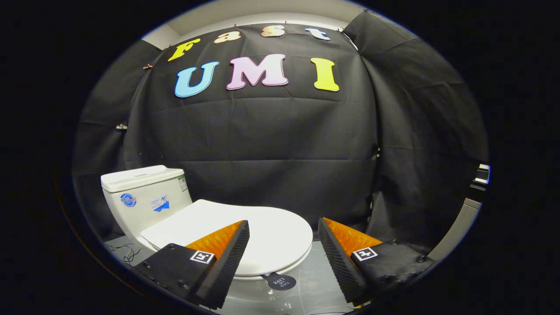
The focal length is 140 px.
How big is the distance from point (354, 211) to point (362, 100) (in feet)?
2.819

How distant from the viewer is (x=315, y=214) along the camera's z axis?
81.7cm

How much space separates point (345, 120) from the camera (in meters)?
0.762

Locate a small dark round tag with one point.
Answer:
[279, 281]

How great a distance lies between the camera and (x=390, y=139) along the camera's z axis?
0.684 m

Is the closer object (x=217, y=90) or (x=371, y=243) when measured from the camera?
(x=371, y=243)

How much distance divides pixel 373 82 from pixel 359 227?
47.26 inches

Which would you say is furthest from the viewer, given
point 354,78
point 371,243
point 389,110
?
point 354,78

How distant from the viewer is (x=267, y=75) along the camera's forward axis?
0.696 m

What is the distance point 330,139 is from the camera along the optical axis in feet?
2.528

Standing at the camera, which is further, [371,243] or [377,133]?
[377,133]

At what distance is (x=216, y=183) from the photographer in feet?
2.394

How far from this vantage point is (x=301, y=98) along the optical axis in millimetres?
733

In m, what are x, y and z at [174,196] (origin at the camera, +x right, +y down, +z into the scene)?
(-0.364, 0.126, 0.365)

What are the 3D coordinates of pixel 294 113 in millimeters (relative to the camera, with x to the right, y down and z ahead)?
(59, -310, 741)

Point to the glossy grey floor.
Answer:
(315, 280)

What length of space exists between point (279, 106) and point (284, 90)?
4.99 inches

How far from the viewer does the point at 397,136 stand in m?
0.629

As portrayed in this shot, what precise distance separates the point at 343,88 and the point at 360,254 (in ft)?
3.184
